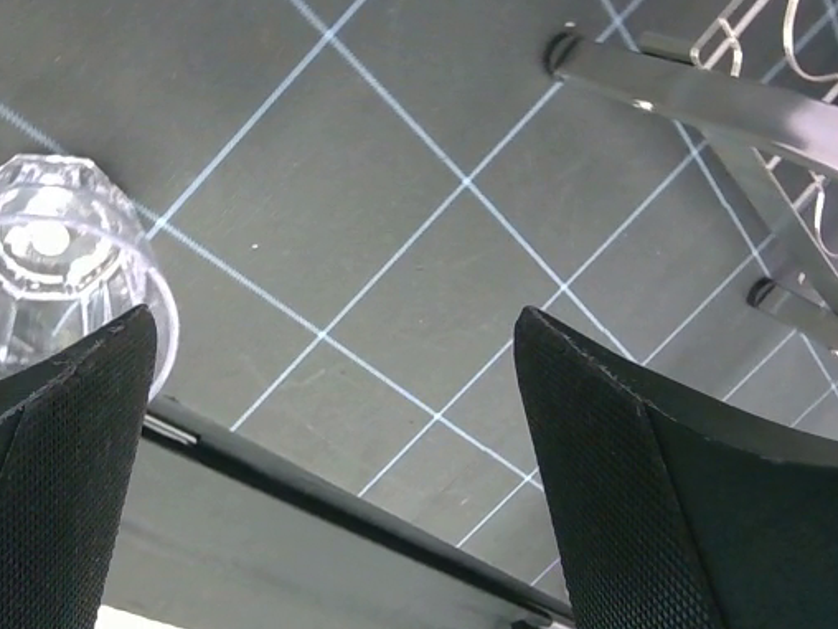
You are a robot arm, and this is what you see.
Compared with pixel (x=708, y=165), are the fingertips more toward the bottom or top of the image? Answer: bottom
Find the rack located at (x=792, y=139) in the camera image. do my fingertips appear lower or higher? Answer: lower
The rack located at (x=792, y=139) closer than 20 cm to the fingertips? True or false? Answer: true
